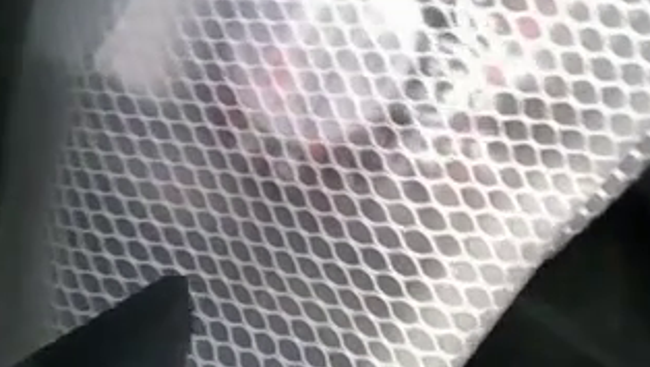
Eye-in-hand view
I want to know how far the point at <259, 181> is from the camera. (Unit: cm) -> 11.6
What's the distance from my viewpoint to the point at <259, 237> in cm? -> 11.6
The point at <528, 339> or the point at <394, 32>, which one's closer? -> point at <528, 339>
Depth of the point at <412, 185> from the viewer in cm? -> 10.8
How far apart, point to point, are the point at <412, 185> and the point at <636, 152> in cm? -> 3.3
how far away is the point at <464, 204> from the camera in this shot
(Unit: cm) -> 10.7
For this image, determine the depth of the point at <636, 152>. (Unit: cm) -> 10.4
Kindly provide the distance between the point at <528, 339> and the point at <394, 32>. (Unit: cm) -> 5.2
